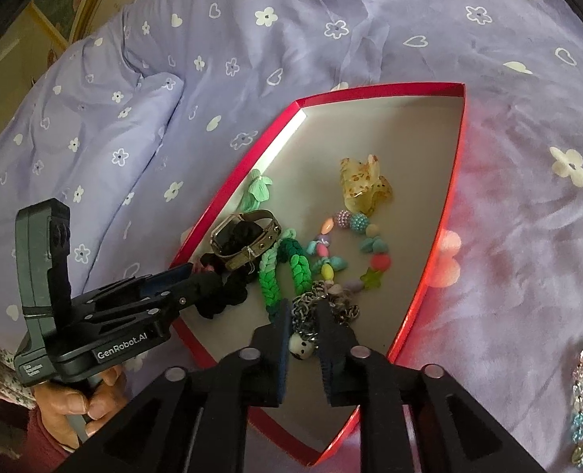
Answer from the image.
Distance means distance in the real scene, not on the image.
**Q: distance between point column 260, row 442 and point column 278, row 223? A rough figure will do. Answer in a sentence.**
The direct distance between point column 260, row 442 and point column 278, row 223 works out to 15 centimeters.

**For my depth test, please say which of point column 113, row 121 and point column 260, row 442 is the farther object. Answer in a sentence.**
In this photo, of point column 113, row 121 and point column 260, row 442, the more distant one is point column 113, row 121.

**i need the depth for point column 278, row 223
A rough figure will do. Answer in a sentence.**
Point column 278, row 223 is at a depth of 19 centimeters.

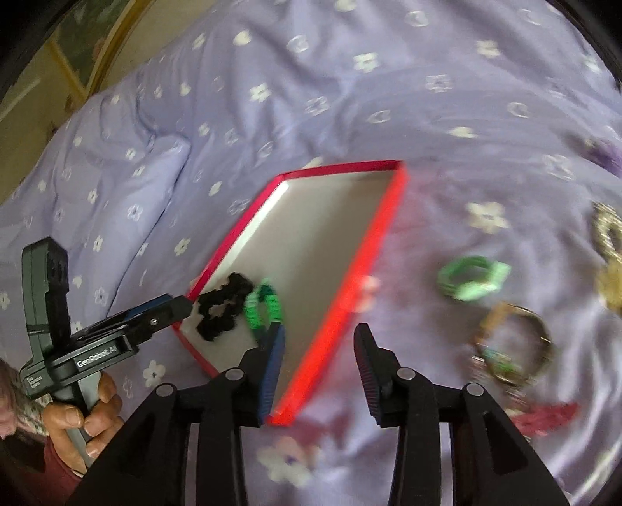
**Q: distance between point column 218, row 392 and point column 442, row 137? A rough figure will do. Answer in a sentence.**
The direct distance between point column 218, row 392 and point column 442, row 137 works out to 35 centimeters.

**For my depth test, please say which of point column 218, row 392 and point column 127, row 257 is the farther object. Answer in a sentence.**
In this photo, of point column 218, row 392 and point column 127, row 257, the more distant one is point column 127, row 257.

**i need the depth for point column 434, row 279
A rough figure will do. Answer in a sentence.**
Point column 434, row 279 is at a depth of 18 centimeters.

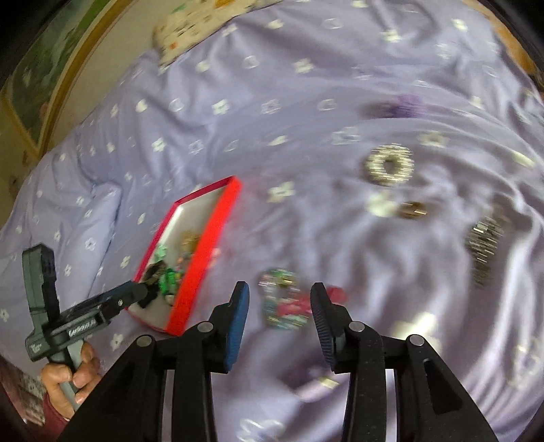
**Q: distance between point column 181, row 268 and point column 323, row 244? A rough figure will do. Answer in a sentence.**
The direct distance between point column 181, row 268 and point column 323, row 244 works out to 24 centimeters.

**For my depth test, please say which of point column 181, row 268 and point column 379, row 177 is the farther object. Answer in a sentence.**
In this photo, of point column 181, row 268 and point column 379, row 177, the more distant one is point column 181, row 268.

**i need the depth for point column 323, row 244
A rough figure will do. Answer in a sentence.**
Point column 323, row 244 is at a depth of 22 centimeters.

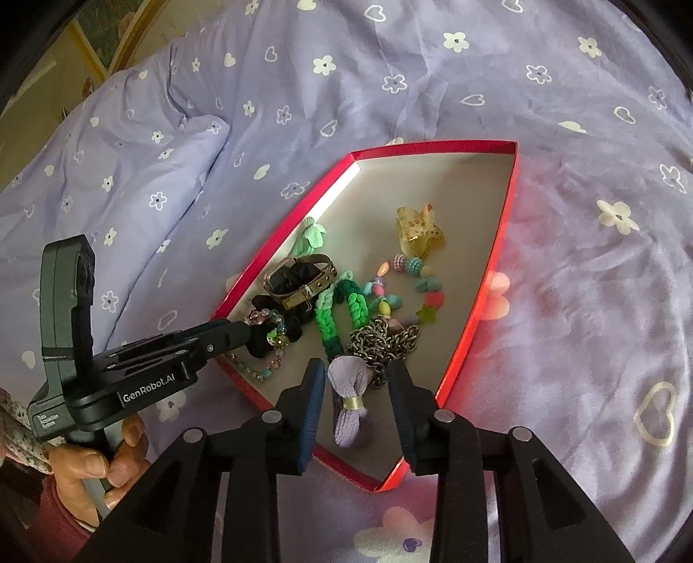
**Q: distance between point column 559, row 405 and point column 247, row 405? A rough figure will do. Answer in a sentence.**
The direct distance between point column 559, row 405 and point column 247, row 405 works out to 20 centimeters.

**For my depth test, please say which of point column 454, row 392 and point column 398, row 300 is the farther object. Answer in a sentence.**
In this photo, of point column 454, row 392 and point column 398, row 300, the more distant one is point column 398, row 300.

**i need the depth for point column 247, row 405
A rough figure will do. Answer in a sentence.**
Point column 247, row 405 is at a depth of 18 centimeters.

